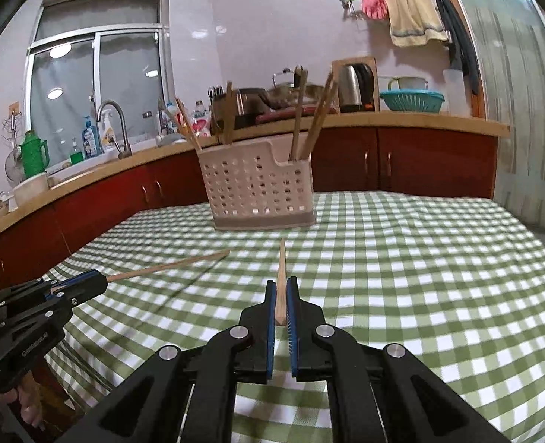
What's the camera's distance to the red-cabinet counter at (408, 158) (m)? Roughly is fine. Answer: 0.55 metres
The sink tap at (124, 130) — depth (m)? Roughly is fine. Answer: 1.01 metres
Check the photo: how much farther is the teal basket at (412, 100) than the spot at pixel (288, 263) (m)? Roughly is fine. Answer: 0.39 metres
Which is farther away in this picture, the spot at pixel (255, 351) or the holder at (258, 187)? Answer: the holder at (258, 187)
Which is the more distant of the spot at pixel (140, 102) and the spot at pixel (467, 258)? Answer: the spot at pixel (140, 102)
